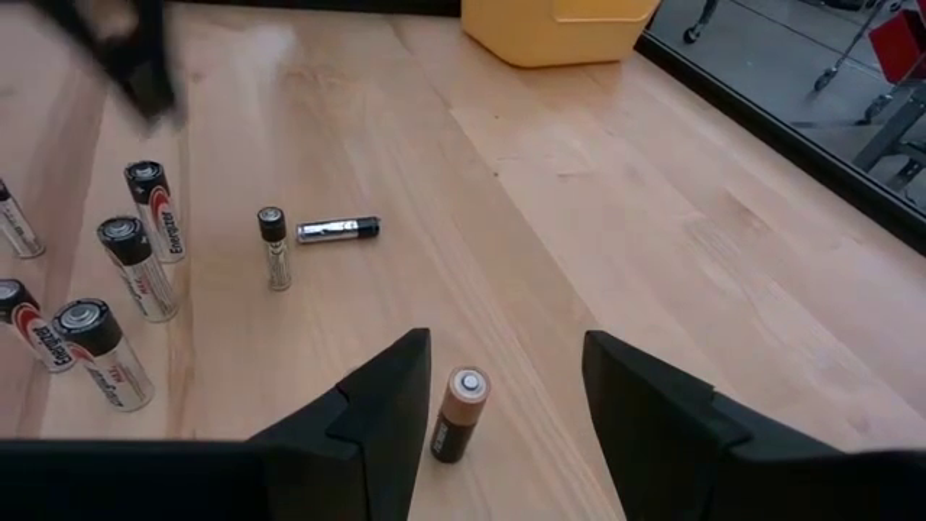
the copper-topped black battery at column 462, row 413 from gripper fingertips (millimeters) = 54
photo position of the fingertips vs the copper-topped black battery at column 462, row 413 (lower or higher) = higher
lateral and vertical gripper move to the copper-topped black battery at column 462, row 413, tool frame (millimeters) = left 12; down 43
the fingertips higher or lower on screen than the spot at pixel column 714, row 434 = higher
